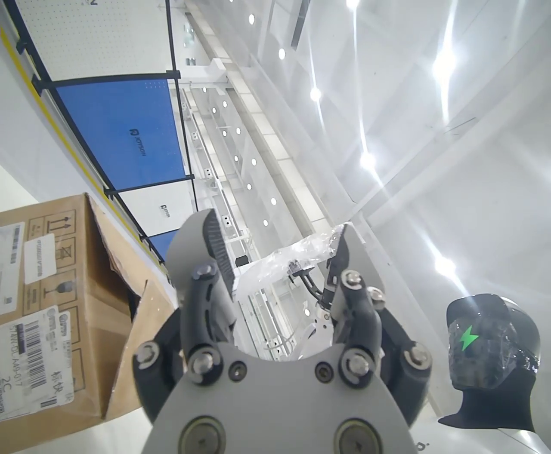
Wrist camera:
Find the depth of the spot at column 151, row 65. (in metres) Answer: The spot at column 151, row 65 sits about 1.727 metres away.
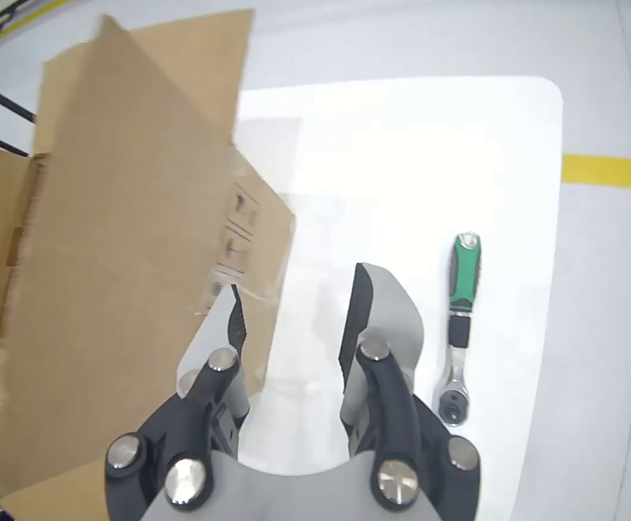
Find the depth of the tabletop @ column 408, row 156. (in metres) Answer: The tabletop @ column 408, row 156 sits about 0.362 metres away.
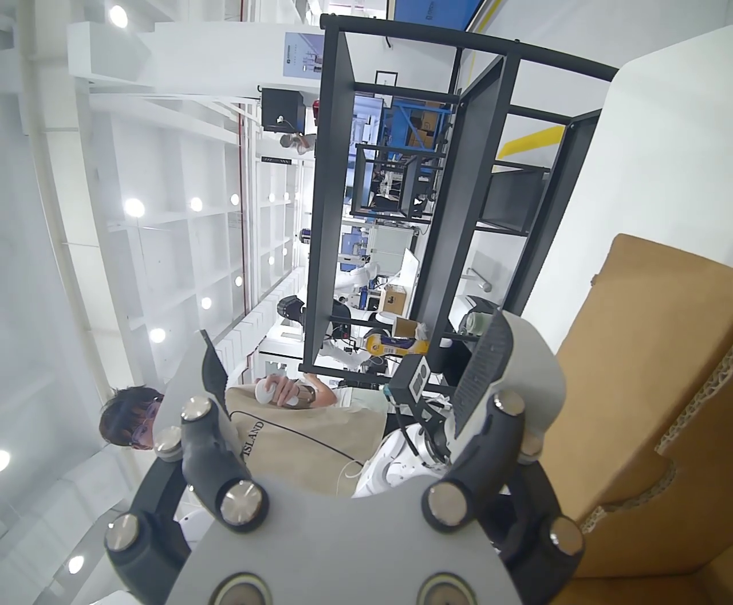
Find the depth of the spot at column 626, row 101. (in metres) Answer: The spot at column 626, row 101 sits about 0.328 metres away.
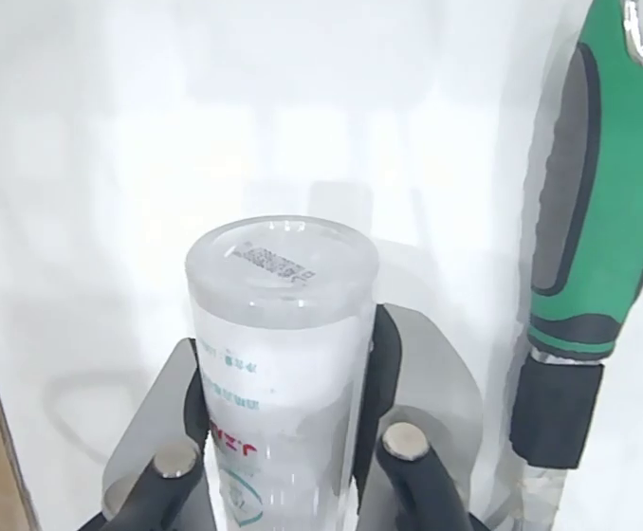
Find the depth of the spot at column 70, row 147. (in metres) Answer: The spot at column 70, row 147 sits about 0.147 metres away.
